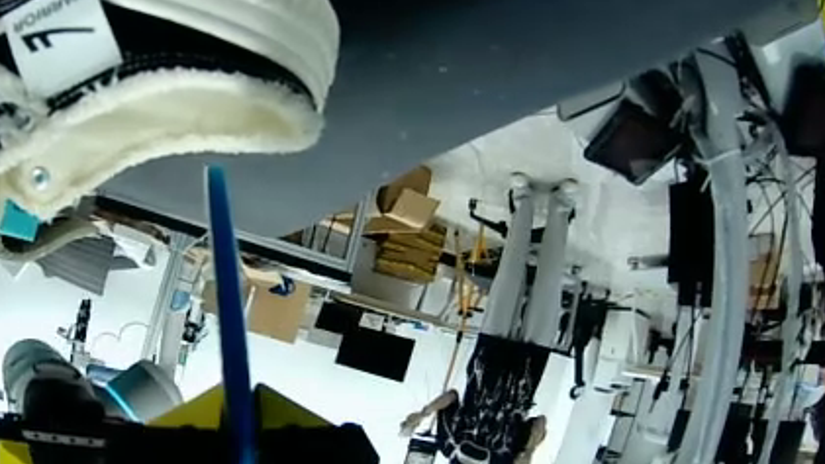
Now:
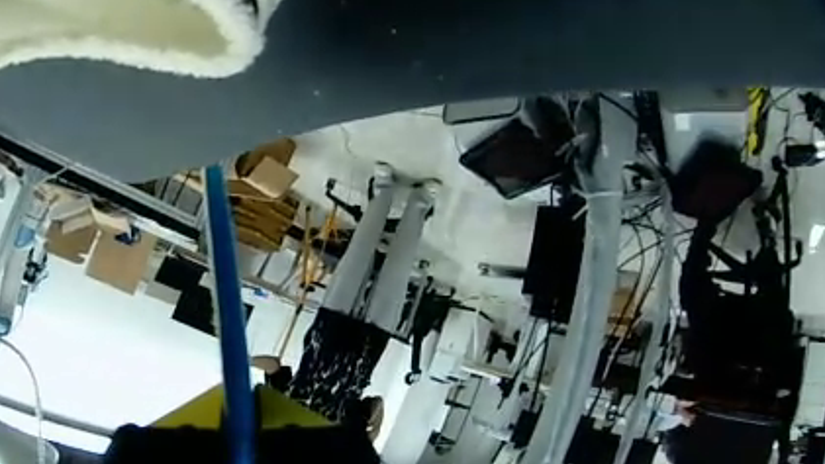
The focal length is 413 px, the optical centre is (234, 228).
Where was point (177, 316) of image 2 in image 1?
[341, 359]
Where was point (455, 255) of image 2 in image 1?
[605, 254]
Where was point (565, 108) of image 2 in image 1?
[668, 73]
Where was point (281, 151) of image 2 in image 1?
[418, 181]
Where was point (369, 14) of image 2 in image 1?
[415, 61]
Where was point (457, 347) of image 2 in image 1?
[618, 352]
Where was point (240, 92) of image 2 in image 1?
[339, 147]
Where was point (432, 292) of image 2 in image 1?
[588, 298]
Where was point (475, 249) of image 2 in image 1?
[622, 244]
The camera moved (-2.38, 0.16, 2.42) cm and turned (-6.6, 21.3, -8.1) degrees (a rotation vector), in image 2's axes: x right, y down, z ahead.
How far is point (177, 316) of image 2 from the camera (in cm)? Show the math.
Match in image 1: (341, 359)
Lens distortion: small
With the camera's turn undone = (341, 359) rotated by (6.6, -21.3, 8.1) degrees = (169, 308)
Parallax in x = 169 - 177 = -8 px, too small to triangulate
Depth: about 326.4 cm
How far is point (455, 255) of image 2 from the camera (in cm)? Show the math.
Match in image 1: (605, 254)
Lens distortion: too large to triangulate
Depth: about 280.1 cm
